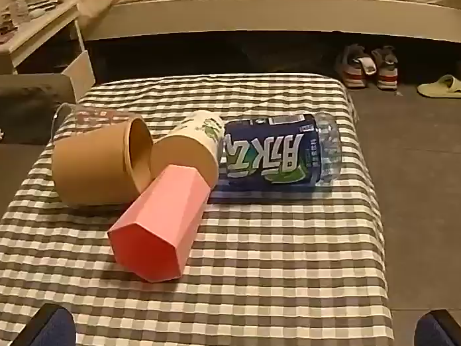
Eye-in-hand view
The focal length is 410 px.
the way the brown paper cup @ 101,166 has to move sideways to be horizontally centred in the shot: right.
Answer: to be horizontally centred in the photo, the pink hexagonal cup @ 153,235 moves right.
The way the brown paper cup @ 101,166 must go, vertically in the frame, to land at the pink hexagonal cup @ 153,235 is down.
